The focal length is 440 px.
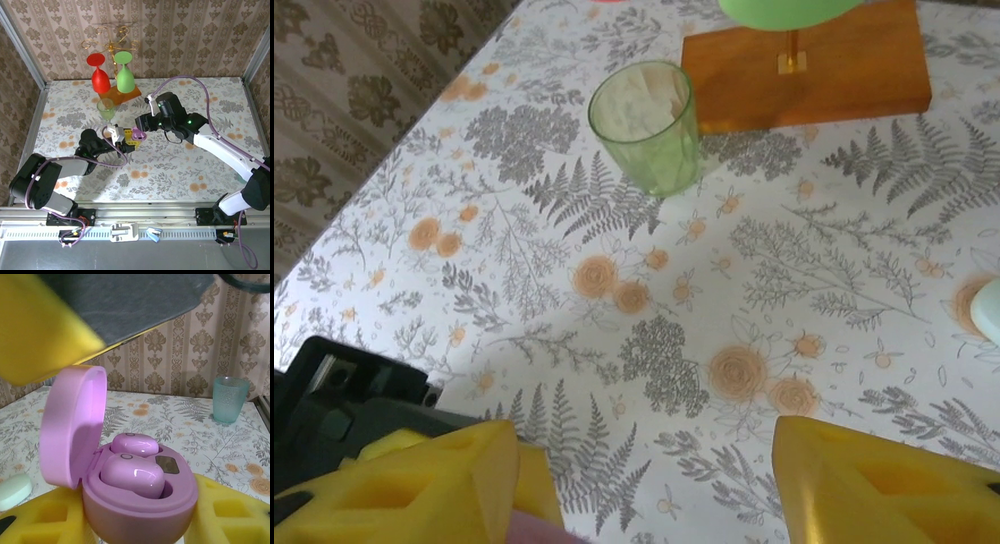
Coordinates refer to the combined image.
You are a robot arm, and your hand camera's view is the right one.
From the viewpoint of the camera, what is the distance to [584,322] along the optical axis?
37.7 centimetres

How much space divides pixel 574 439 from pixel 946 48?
1.502 ft

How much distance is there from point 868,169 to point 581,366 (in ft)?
0.93

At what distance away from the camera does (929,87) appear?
0.35m

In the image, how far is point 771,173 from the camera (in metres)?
0.38

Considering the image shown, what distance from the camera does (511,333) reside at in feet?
1.29

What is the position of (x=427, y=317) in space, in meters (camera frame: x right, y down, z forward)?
(-0.207, 0.045, 0.429)

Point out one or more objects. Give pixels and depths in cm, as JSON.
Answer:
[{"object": "translucent green plastic cup", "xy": [642, 125], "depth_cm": 38.0}]

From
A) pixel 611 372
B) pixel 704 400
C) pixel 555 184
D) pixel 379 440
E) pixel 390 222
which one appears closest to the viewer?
pixel 379 440

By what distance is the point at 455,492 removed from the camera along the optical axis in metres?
0.07

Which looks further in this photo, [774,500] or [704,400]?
[704,400]

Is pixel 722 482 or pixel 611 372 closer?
pixel 722 482

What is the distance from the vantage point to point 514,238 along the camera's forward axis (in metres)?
0.44

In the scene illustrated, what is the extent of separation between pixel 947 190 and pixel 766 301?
0.527 ft

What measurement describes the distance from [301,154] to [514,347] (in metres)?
0.41

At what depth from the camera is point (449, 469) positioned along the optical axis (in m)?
0.07

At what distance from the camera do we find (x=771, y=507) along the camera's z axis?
0.28m

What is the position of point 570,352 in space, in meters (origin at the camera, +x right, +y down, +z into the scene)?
(-0.058, 0.067, 0.369)
